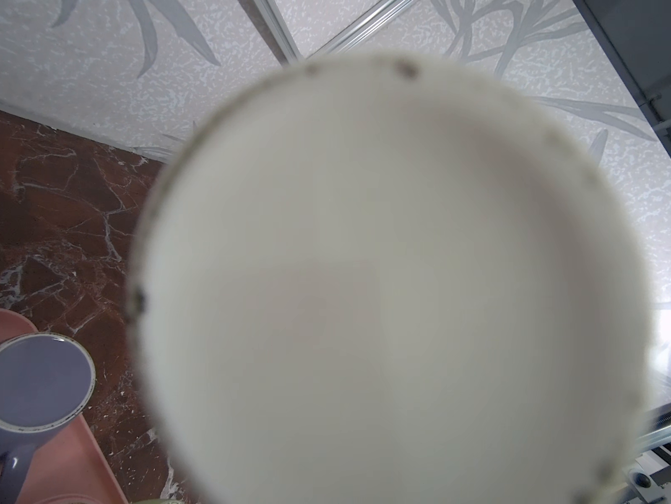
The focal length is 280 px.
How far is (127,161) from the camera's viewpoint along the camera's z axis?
1.844 ft

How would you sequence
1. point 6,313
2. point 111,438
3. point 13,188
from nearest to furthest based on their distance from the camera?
point 6,313
point 111,438
point 13,188

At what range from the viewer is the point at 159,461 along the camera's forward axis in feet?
1.160

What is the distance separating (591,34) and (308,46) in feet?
1.979

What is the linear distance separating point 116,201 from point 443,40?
747mm

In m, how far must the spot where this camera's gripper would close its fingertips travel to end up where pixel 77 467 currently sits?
0.352

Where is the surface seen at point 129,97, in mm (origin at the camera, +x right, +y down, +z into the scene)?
(-381, -267, 524)

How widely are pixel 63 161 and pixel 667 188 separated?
1110 millimetres

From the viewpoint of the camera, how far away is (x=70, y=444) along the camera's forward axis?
0.941 ft

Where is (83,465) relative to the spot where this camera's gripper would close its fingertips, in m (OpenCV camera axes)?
(-0.255, 0.151, 0.194)

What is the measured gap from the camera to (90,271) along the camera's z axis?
39.3 centimetres

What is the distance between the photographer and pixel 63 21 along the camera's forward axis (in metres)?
0.379

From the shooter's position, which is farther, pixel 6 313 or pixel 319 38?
pixel 319 38

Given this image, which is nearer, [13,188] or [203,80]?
[13,188]

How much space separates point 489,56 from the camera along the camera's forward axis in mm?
632

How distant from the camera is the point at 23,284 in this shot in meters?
0.320

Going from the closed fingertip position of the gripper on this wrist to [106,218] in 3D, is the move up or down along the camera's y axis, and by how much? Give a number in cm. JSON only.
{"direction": "up", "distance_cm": 10.1}

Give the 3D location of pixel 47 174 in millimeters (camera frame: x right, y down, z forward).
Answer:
(-411, -103, 405)

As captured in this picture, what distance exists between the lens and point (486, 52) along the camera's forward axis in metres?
0.633

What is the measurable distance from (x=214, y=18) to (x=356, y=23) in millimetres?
325

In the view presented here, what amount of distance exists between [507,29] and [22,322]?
3.079ft

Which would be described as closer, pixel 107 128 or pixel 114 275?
pixel 114 275

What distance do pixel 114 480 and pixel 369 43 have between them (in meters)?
0.846

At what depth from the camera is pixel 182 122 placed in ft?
2.115

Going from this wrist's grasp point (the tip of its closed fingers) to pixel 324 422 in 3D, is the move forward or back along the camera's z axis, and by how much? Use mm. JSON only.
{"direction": "back", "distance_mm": 54}

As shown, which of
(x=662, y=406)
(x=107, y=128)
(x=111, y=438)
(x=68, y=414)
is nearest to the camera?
(x=68, y=414)

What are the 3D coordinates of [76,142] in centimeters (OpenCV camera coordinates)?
(-43.4, -17.2, 47.7)
